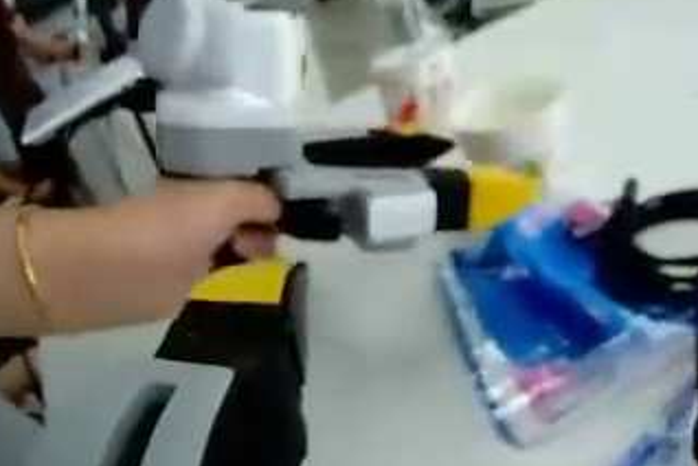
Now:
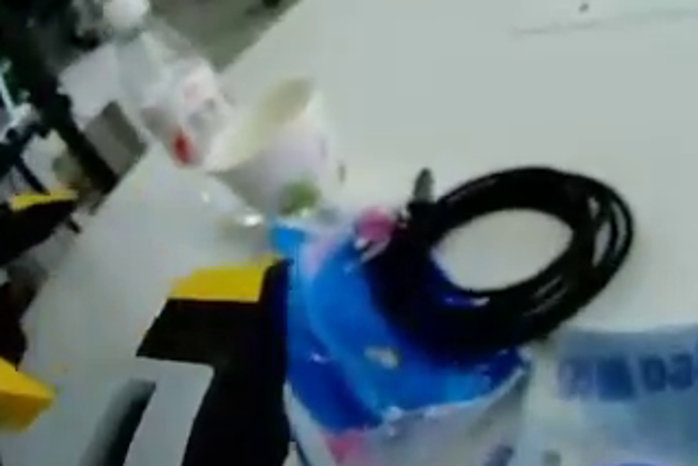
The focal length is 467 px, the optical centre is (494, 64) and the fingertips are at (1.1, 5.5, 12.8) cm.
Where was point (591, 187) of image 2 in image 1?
out of view
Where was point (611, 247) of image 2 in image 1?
out of view
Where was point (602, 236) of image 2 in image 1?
out of view
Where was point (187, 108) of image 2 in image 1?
[429, 79]
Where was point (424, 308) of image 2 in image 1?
[628, 275]
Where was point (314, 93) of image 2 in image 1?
[561, 95]
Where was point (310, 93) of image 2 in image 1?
[556, 94]
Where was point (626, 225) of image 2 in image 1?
out of view
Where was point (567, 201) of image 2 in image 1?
out of view
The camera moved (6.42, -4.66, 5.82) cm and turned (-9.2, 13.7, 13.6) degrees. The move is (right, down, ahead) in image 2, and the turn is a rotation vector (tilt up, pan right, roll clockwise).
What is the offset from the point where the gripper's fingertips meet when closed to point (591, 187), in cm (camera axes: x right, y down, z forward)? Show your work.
Match in image 1: out of view, so can't triangulate
Estimated depth: about 20.2 cm
Right of the camera: about 4.4 cm
Down from the camera: about 5.5 cm
From the fingertips = (right, down, depth) - fingertips = (4.4, 5.5, 20.2) - (1.1, 5.5, 12.8) = (3.3, 0.0, 7.4) cm
Between the fingers? no
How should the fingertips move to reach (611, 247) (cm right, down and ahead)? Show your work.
Match in image 1: out of view, so can't triangulate
Estimated depth: about 17.0 cm
Right of the camera: about 4.6 cm
Down from the camera: about 7.2 cm
From the fingertips = (right, down, depth) - fingertips = (4.6, 7.2, 17.0) - (1.1, 5.5, 12.8) = (3.5, 1.7, 4.2) cm
Between the fingers? no
